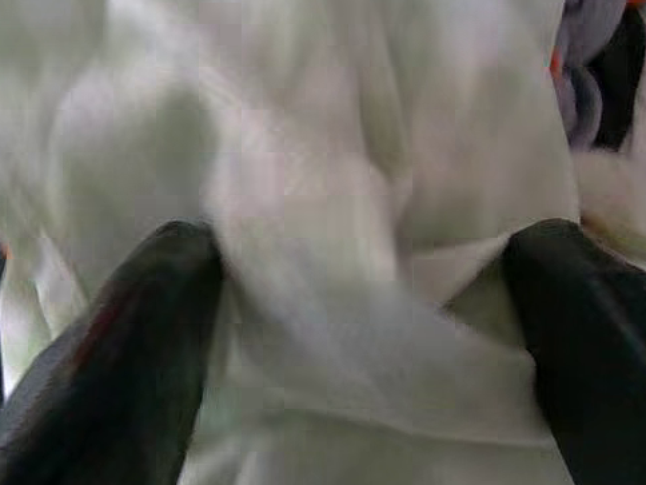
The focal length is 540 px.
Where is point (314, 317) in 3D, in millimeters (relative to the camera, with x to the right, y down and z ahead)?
(-1, 11, 83)

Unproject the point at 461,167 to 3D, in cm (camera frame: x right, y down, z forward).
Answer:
(2.7, -1.5, 10.5)

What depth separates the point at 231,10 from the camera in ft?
0.315

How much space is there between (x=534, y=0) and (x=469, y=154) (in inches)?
1.74

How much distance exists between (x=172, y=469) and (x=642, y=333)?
0.205 feet

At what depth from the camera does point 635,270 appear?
0.073m

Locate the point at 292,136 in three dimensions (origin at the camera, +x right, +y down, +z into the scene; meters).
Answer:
(-0.005, -0.017, 0.087)

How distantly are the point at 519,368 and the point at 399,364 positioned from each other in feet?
0.061

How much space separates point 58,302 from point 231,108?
4.7 centimetres

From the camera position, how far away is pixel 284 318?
8.5 cm

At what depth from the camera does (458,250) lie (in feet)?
0.306

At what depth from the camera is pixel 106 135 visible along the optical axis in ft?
0.315

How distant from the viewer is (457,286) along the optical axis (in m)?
0.087

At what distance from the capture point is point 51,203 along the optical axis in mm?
99

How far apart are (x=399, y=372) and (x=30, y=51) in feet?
0.296

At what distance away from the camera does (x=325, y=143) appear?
3.45 inches

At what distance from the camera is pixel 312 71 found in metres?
0.094

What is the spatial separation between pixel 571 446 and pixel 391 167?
52 millimetres
